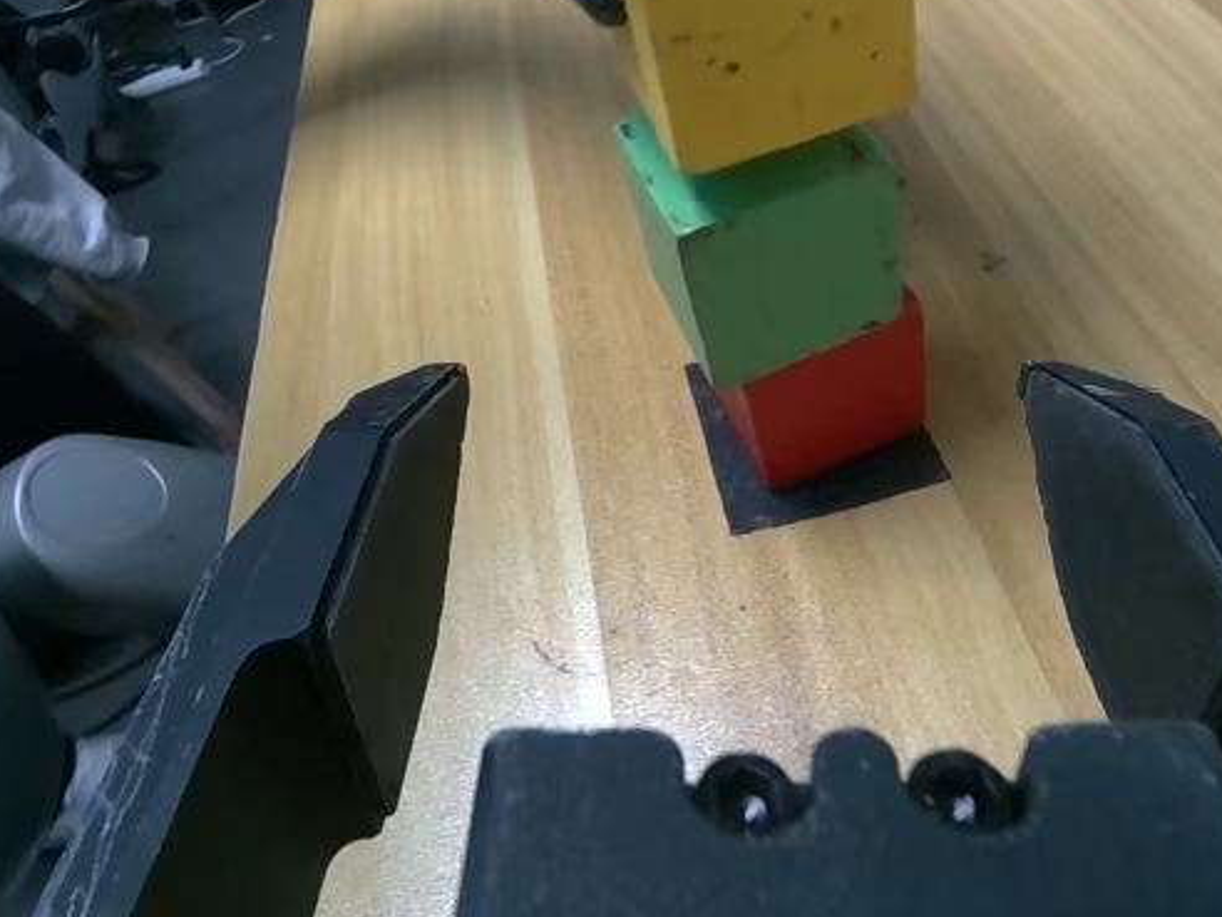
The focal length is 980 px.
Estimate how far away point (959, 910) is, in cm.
5.2
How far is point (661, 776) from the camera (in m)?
0.060
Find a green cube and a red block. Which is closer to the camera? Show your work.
Green cube: pixel (773, 249), depth ≈ 16.9 cm
Red block: pixel (850, 398), depth ≈ 20.5 cm
Comparison: 16.9 < 20.5
Answer: green cube
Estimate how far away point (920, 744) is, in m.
0.174
